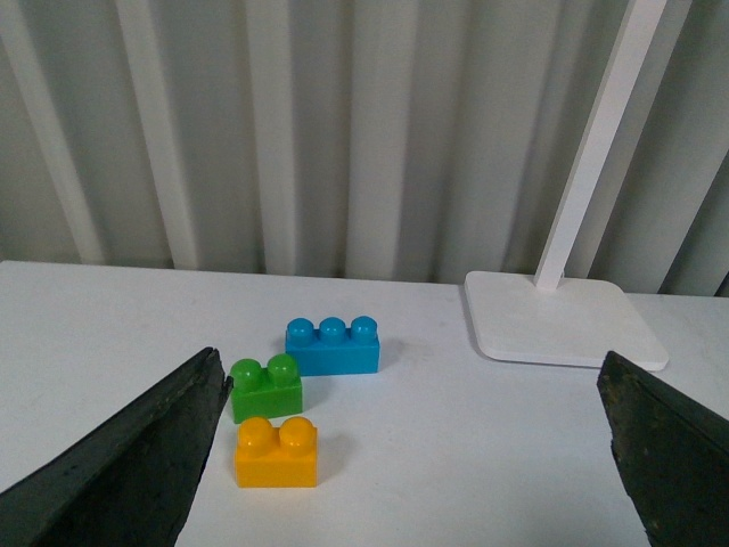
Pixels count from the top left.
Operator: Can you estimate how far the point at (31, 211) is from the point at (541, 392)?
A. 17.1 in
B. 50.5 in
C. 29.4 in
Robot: C
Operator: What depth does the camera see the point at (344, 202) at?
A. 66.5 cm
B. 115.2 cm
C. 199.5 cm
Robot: A
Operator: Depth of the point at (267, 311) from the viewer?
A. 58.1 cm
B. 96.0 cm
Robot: A
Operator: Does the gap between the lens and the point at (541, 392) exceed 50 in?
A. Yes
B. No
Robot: B
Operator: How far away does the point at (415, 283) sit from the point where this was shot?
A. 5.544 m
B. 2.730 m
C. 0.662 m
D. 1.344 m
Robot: C
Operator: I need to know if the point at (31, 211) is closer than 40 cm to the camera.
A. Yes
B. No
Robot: B
